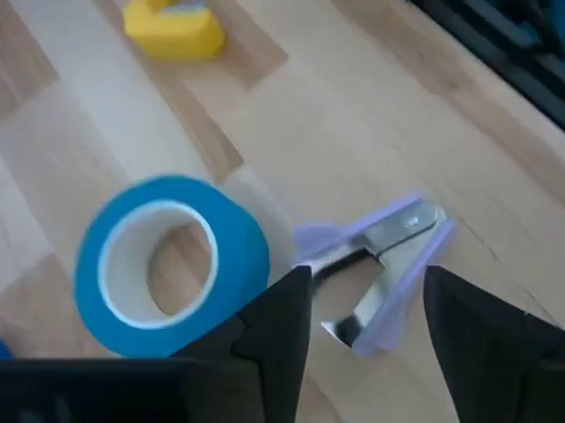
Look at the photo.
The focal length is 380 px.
Euclidean distance to the roll at x=172, y=201 from fingertips ... 2.9 in.
the pink staple remover at x=401, y=233 forward distance from tips along the approach axis ... 1.0 in.
L/R of the pink staple remover at x=401, y=233 w.r.t. gripper ... Right.
